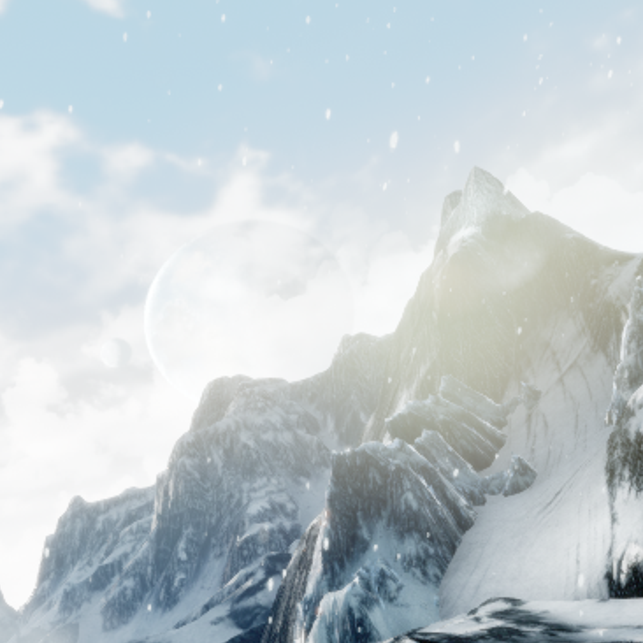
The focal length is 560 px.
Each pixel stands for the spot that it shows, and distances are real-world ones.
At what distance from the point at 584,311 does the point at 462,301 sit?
32.2ft

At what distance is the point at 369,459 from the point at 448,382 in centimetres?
1215

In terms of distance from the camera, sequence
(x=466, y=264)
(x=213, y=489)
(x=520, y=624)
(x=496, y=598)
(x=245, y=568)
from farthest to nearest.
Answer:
(x=213, y=489) > (x=245, y=568) > (x=466, y=264) > (x=496, y=598) > (x=520, y=624)

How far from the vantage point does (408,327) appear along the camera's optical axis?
49664 mm

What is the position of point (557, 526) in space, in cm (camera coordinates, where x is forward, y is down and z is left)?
(1966, 719, -831)

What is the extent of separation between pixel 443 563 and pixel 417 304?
102ft

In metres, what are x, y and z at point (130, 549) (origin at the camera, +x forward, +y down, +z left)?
(75.86, 30.13, 25.16)

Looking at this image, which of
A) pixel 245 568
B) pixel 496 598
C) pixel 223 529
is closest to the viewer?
pixel 496 598

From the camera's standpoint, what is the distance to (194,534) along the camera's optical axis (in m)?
64.1

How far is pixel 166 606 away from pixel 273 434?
22.9 m

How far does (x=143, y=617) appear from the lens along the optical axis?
59.1m

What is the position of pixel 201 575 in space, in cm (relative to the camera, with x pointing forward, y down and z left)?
(5909, 2626, 1238)

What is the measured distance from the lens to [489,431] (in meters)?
31.8

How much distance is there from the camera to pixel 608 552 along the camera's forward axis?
16.2 metres

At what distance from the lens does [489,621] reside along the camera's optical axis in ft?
46.7

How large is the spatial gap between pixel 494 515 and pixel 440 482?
278 cm

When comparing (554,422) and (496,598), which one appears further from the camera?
(554,422)

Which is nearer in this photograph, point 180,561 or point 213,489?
point 180,561

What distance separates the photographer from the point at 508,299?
4261 cm

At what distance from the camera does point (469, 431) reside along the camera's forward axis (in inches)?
1237

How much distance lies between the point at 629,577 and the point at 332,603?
32.7 ft

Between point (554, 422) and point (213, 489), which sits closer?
point (554, 422)

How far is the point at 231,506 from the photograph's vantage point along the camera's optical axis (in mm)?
65047
